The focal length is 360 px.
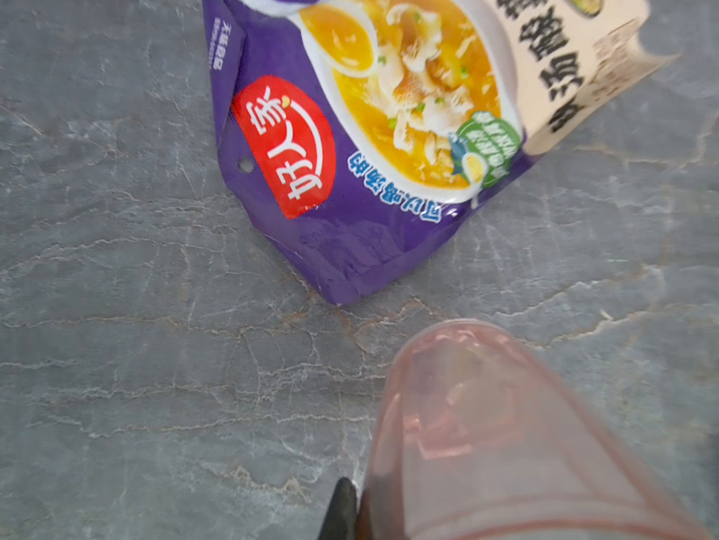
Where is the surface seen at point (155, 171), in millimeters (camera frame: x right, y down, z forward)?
(-106, -47, 191)

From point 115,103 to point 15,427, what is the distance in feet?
0.506

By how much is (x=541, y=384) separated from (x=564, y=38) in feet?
0.542

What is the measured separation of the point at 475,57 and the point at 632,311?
149 millimetres

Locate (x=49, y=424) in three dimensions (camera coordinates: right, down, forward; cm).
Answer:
(-13.6, 6.4, 15.9)

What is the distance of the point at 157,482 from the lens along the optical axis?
6.11 inches

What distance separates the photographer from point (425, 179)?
0.189 metres

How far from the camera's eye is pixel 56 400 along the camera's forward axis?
0.161 m

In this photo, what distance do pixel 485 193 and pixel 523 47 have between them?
0.073 m

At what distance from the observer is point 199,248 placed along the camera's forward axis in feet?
0.599

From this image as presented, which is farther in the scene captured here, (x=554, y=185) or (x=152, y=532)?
(x=554, y=185)

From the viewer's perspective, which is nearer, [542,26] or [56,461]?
[56,461]

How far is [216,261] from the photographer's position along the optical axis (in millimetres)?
181

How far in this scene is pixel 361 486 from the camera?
0.522 ft

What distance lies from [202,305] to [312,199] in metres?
0.073

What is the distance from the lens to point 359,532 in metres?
0.074

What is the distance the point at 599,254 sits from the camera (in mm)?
195

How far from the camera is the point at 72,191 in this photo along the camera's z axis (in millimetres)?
186

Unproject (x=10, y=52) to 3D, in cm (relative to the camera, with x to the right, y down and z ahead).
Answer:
(-18.8, -10.9, 20.3)

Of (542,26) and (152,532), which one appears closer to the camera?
(152,532)

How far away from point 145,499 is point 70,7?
248mm
